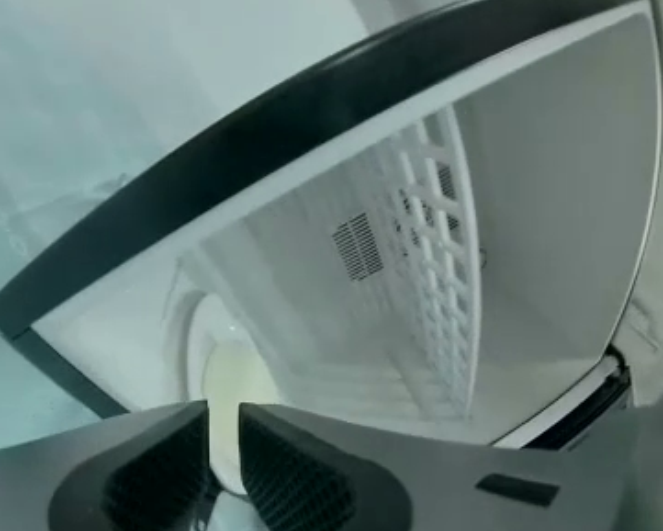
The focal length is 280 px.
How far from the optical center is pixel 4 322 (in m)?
0.064

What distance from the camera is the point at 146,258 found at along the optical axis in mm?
77

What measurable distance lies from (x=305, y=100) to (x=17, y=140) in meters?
0.248

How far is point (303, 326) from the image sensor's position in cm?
39.0

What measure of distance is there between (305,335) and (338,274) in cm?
10.6

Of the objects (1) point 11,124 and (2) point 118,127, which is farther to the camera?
(2) point 118,127

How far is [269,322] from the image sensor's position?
36.2cm

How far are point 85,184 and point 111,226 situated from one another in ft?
0.678

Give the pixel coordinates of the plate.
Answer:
(230,373)

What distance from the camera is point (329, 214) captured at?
0.318 m

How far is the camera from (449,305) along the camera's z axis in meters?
0.244

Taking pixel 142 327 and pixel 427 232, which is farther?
pixel 427 232

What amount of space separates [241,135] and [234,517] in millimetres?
317

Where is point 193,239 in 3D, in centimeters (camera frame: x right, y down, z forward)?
(-4.3, -0.8, 8.0)

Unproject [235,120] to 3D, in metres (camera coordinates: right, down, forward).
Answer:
(-0.025, -0.042, 0.070)

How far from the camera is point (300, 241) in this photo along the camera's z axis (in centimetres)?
32.3

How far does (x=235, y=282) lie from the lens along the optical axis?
12.38 inches

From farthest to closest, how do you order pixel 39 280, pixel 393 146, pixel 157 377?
pixel 393 146 → pixel 157 377 → pixel 39 280
